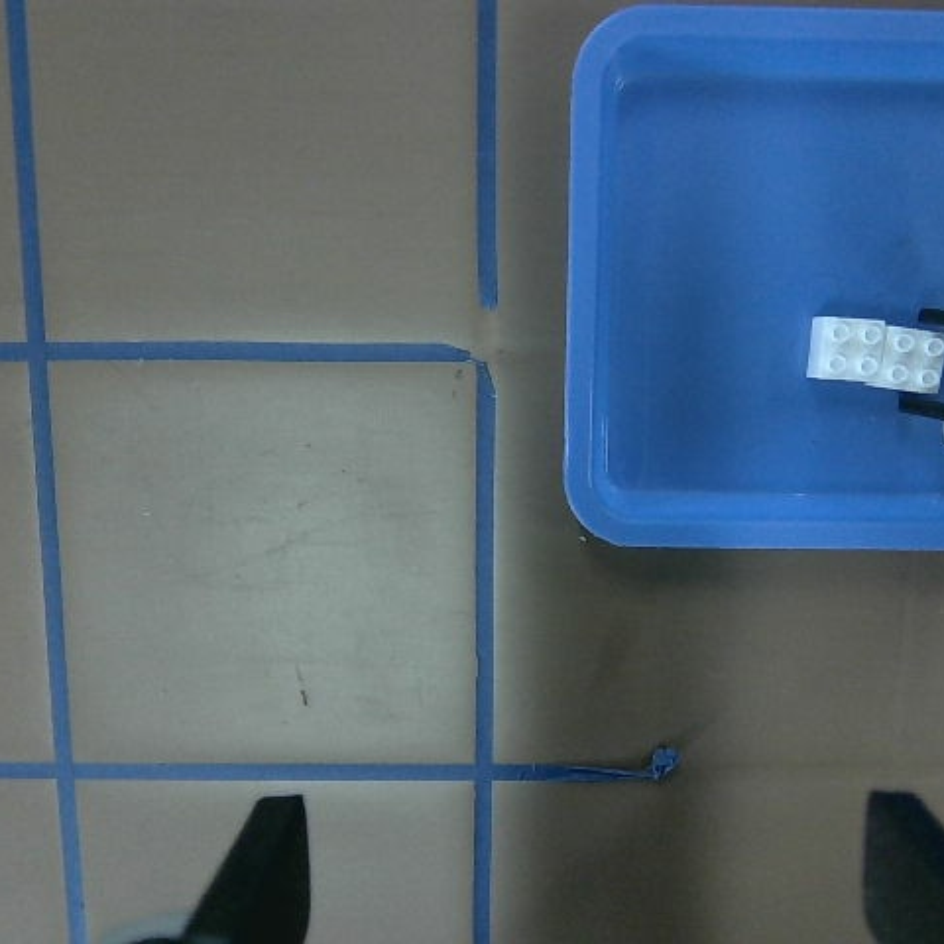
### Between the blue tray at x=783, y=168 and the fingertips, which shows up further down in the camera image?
The fingertips

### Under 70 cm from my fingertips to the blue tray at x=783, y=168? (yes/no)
Yes

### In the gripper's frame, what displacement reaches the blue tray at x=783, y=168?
Right by 12.5 cm, up by 18.4 cm, forward by 33.7 cm

